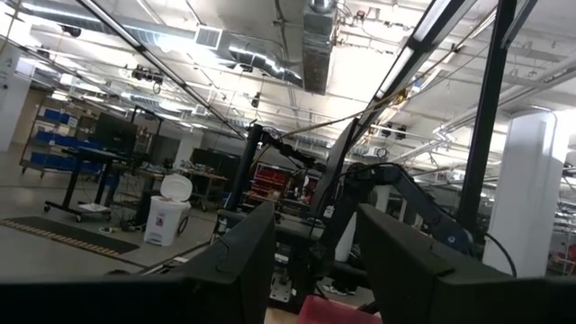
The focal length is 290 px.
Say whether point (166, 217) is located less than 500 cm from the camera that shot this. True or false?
True.
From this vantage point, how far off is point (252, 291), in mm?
About 67 mm.
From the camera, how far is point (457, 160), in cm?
About 485.6 cm.
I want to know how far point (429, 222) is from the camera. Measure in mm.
About 584 mm.
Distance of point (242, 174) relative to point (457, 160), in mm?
About 4801 mm.
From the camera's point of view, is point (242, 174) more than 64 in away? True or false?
False.
